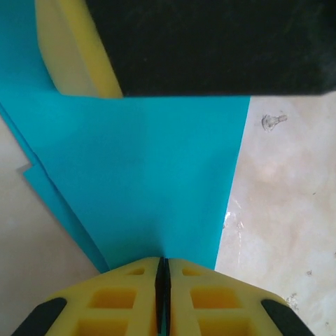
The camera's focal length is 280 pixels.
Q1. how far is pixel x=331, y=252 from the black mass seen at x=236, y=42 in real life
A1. approx 12.8cm

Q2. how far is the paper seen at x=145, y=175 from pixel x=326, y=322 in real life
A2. approx 11.4cm

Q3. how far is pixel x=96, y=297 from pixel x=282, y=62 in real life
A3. approx 6.4cm

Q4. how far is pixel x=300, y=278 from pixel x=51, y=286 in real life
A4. approx 10.4cm

